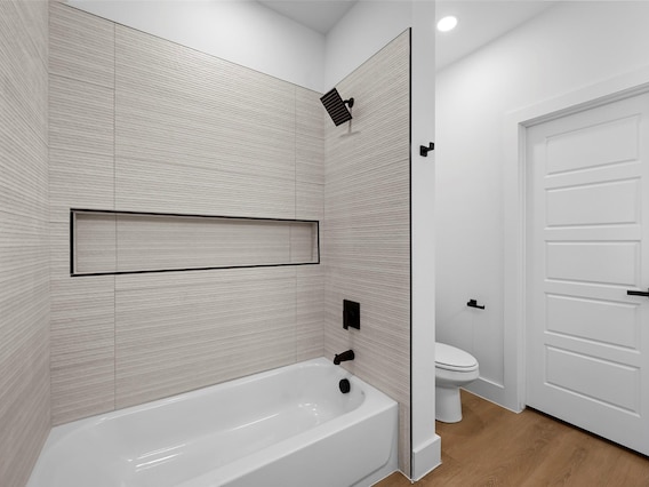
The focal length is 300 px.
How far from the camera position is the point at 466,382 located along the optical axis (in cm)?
190

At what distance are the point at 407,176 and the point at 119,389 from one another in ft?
5.76

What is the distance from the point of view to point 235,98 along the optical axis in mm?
1803

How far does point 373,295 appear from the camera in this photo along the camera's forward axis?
5.58ft

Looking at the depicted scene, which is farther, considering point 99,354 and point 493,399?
point 493,399

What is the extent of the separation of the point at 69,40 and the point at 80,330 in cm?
130

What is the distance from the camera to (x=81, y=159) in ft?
4.65

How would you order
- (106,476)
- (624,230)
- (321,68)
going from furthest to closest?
(321,68)
(624,230)
(106,476)

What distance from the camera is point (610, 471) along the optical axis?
4.99ft

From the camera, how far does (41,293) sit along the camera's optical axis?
1245 mm

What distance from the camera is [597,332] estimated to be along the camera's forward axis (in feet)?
5.86

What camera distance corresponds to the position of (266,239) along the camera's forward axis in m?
1.96

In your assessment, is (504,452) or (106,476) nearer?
(106,476)

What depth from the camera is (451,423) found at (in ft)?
6.48

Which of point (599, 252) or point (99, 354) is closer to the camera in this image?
point (99, 354)

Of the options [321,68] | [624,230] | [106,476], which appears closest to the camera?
[106,476]

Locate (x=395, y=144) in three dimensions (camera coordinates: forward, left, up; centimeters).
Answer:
(156, -37, 51)

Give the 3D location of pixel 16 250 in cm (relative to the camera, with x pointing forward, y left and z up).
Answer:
(100, 98, -2)

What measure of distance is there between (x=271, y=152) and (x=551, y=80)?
1.87m

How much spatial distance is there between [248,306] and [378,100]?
141 cm

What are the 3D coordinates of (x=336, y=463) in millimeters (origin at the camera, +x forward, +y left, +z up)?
(1305, -55, -947)

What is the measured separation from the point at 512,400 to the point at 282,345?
1662mm

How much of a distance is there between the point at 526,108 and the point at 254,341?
238 cm
